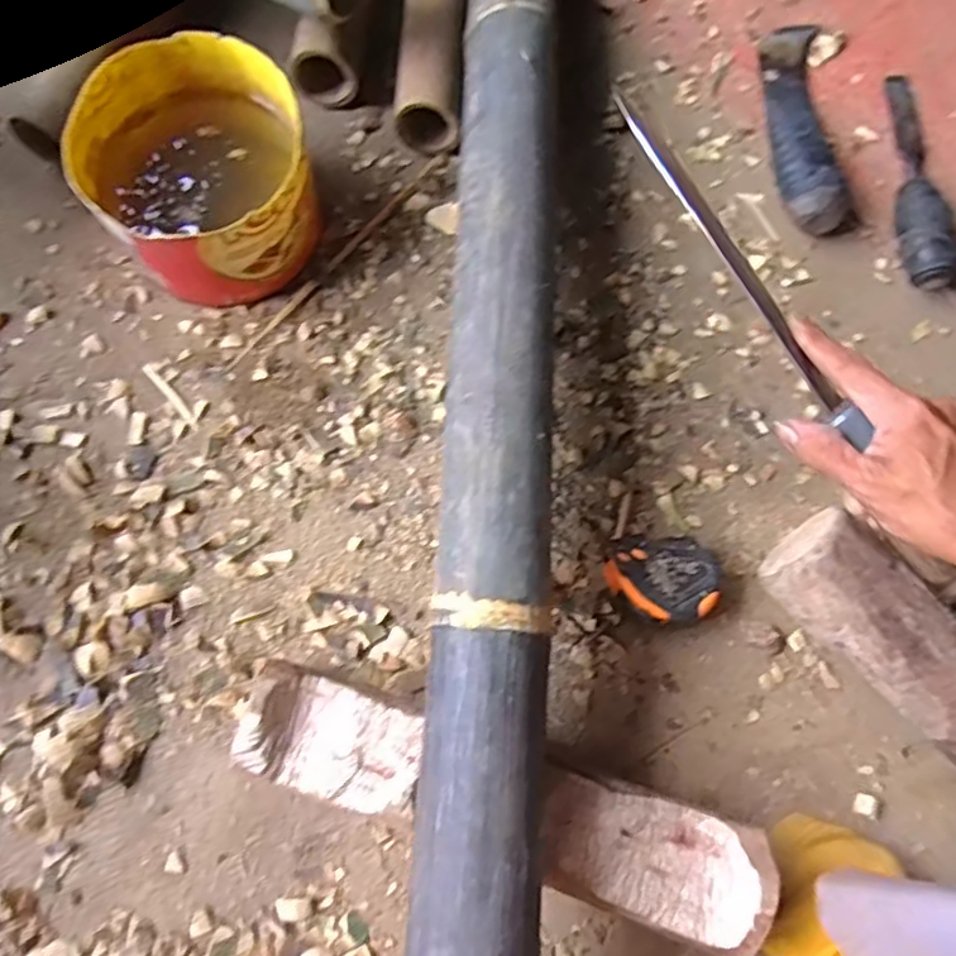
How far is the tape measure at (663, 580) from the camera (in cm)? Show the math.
Endpoints: (603, 574), (722, 574)
Real size ≈ 8.1 cm
Apparent size = 722 − 603 = 119 px
Focal length ≈ 730 px
Distance from the camera = focal length × real size ÷ apparent size = 730 × 8.1 ÷ 119 = 49.7 cm
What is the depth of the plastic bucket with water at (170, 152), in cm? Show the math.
Endpoints: (196, 31), (196, 305)
Real size ≈ 19.9 cm
Apparent size = 305 − 31 = 274 px
Distance from the camera = focal length × real size ÷ apparent size = 730 × 19.9 ÷ 274 = 53.0 cm
